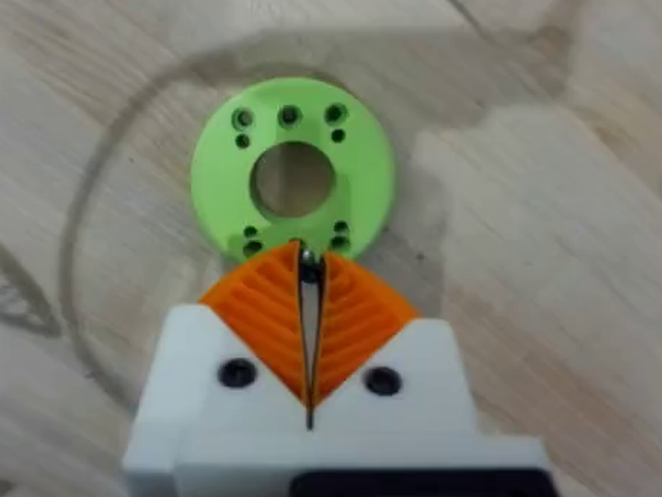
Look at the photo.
Which one is closer to the lens, the surface at (220,213) or the surface at (445,487), in this image?
Answer: The surface at (445,487).
Could you estimate how far the surface at (394,308) is from the camera (mm)?
Answer: ~171mm.
Please tell me the depth of the surface at (296,262) as seen from the camera. In mm, please.
Answer: ~182mm.
need distance the surface at (296,262) to the surface at (445,487)
In mm, please.
Answer: ~95mm.
